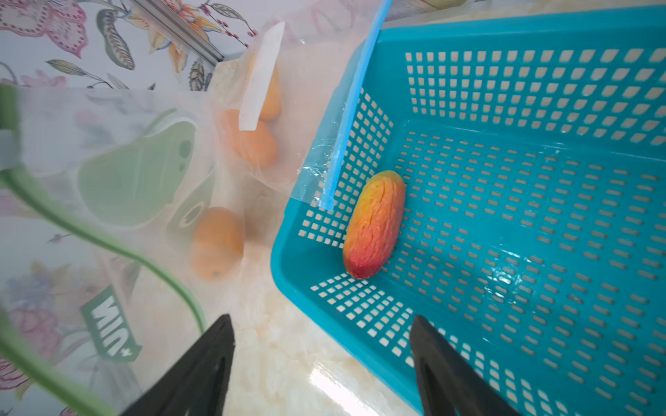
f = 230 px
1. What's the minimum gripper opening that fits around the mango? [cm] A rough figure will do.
approx. 5 cm
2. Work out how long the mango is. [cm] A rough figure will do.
approx. 12 cm
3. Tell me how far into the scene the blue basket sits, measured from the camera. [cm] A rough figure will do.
approx. 17 cm
